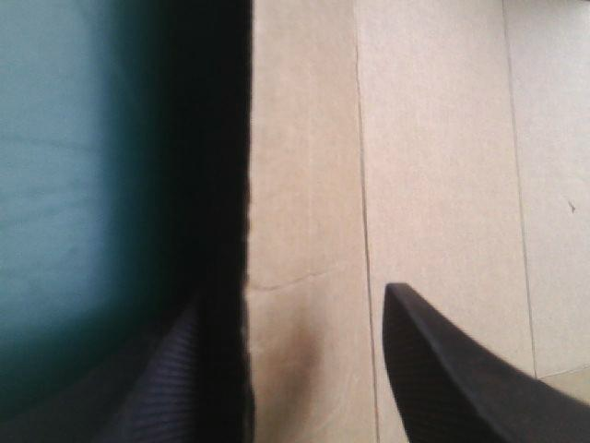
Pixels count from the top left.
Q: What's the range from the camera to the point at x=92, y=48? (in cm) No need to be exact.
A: 12 centimetres
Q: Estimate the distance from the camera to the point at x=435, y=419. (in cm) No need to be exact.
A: 8 centimetres
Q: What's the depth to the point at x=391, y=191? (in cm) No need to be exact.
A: 20 centimetres
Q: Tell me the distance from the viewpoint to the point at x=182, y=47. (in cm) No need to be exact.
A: 13 centimetres
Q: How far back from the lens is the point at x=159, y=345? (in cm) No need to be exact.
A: 9 centimetres
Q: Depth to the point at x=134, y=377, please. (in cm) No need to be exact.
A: 8 centimetres
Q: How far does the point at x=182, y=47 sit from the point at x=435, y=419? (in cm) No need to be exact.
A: 11 centimetres
